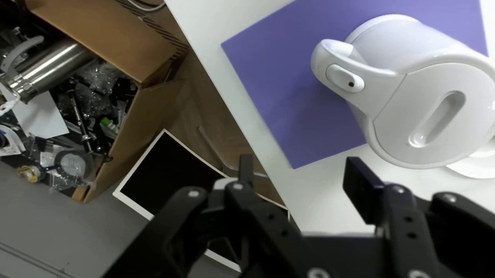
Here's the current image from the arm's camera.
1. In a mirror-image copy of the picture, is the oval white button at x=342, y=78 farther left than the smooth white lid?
no
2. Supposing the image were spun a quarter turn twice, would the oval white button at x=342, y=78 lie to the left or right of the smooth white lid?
right
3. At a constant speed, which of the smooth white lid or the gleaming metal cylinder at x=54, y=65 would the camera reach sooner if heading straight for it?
the smooth white lid
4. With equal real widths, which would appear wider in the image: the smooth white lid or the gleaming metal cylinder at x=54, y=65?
the smooth white lid
